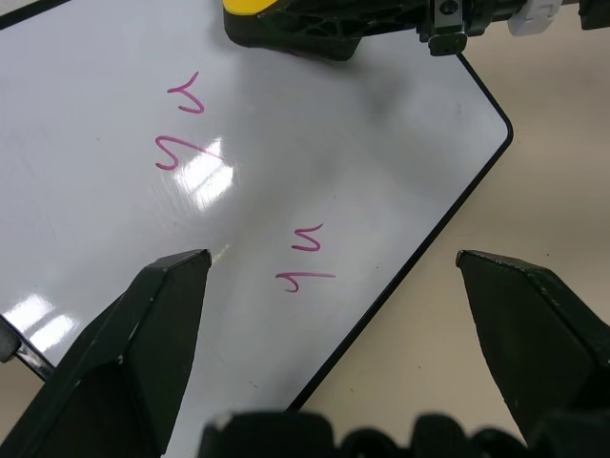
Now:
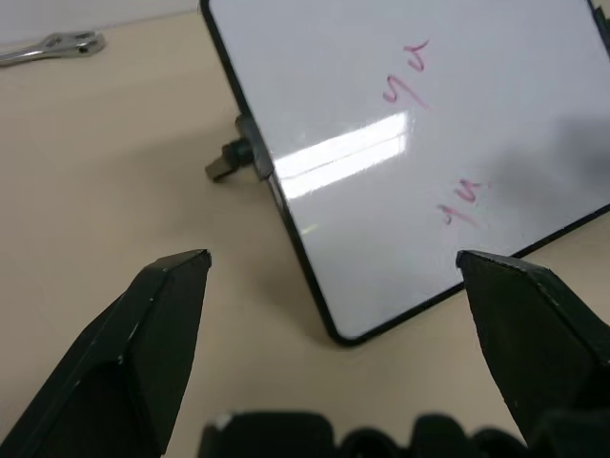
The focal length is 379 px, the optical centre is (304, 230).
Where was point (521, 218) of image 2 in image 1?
[379, 240]
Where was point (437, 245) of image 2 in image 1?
[288, 325]
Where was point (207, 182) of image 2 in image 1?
hidden
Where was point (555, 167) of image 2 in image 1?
[400, 161]
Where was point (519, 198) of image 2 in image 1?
[371, 218]
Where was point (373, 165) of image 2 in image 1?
hidden
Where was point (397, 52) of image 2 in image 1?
[162, 98]
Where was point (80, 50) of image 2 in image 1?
out of view
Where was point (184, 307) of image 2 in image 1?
on the gripper
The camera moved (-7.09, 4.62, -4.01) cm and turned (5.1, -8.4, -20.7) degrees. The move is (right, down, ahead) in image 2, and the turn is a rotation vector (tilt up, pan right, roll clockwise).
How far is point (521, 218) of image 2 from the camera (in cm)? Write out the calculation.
In image 1: (379, 240)
Lens distortion: small
Corrected for the turn = (379, 240) rotated by (-5.1, 8.4, 20.7) degrees = (424, 312)
Shift in x = 424 - 521 = -97 px
Pixels from centre = 424 - 304 = 120 px
Depth = (focal length · move right - pixels from centre · move ahead) / shift = (379 · (-7.09) - 120 · (-4.01)) / (-97) = (-2687.11 - (-481.2)) / (-97) = -2205.91 / (-97) = 22.7 cm
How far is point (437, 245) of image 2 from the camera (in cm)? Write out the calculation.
In image 1: (288, 325)
Lens distortion: small
Corrected for the turn = (288, 325) rotated by (-5.1, 8.4, 20.7) degrees = (303, 359)
Shift in x = 303 - 437 = -134 px
Pixels from centre = 303 - 304 = -1 px
Depth = (focal length · move right - pixels from centre · move ahead) / shift = (379 · (-7.09) - (-1) · (-4.01)) / (-134) = (-2687.11 - 4.01) / (-134) = -2691.12 / (-134) = 20.1 cm
